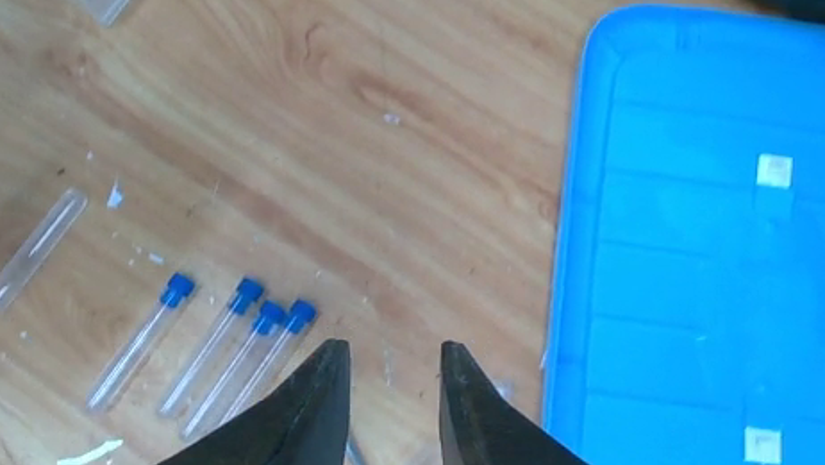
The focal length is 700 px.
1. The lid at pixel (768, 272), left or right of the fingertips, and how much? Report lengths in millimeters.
It comes to 202 millimeters right.
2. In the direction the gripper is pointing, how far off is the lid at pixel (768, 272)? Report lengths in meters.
That'd be 0.17 meters.
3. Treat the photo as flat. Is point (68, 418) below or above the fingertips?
Point (68, 418) appears below the fingertips in the photo.
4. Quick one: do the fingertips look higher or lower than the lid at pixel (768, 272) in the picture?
The fingertips are lower in the picture.
